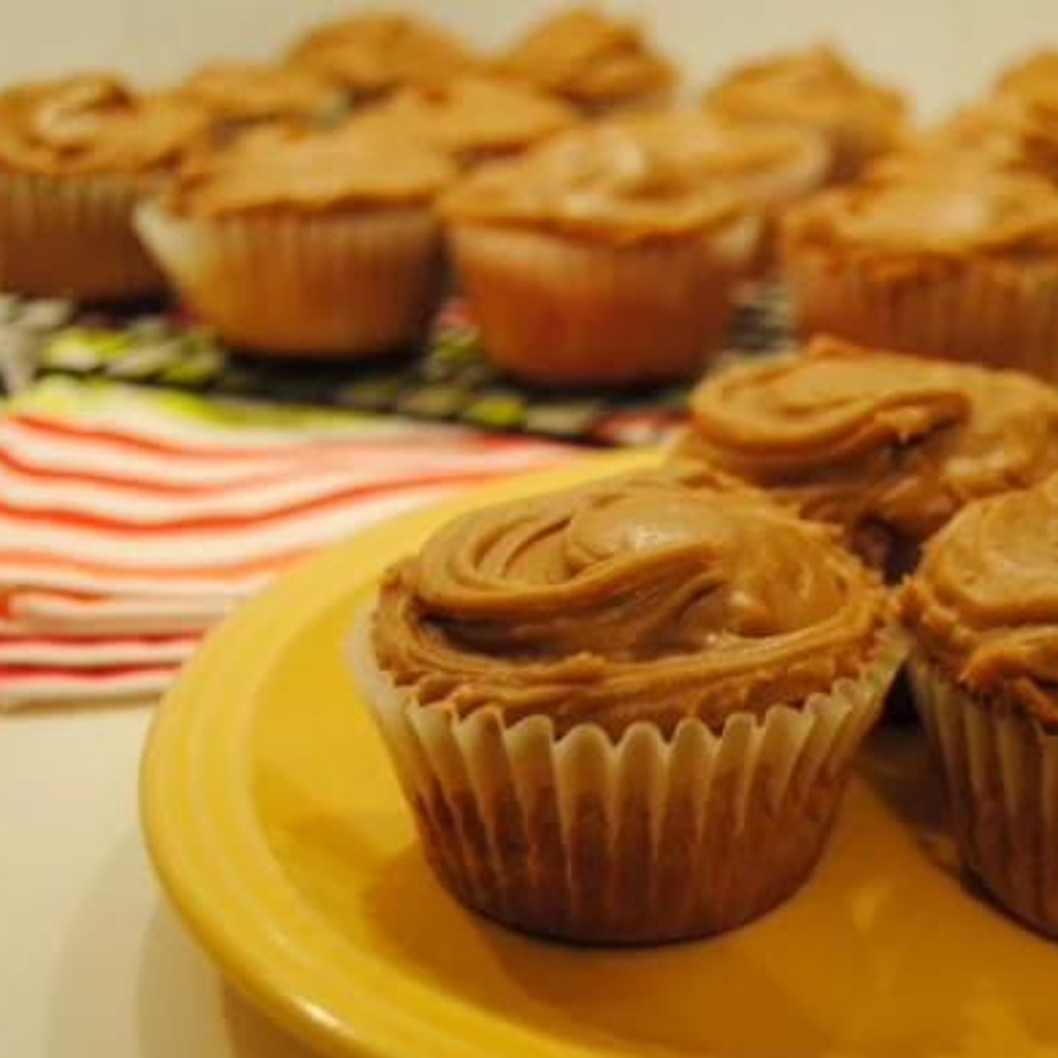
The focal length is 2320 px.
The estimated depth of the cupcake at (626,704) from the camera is 295mm.
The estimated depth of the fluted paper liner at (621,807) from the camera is 305mm.
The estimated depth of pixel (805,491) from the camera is 362mm.
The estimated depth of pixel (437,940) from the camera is 309mm.
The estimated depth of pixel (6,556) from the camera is 405mm.
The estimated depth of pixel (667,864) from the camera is 308mm.
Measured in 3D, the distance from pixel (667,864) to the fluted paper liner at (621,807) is 10mm.
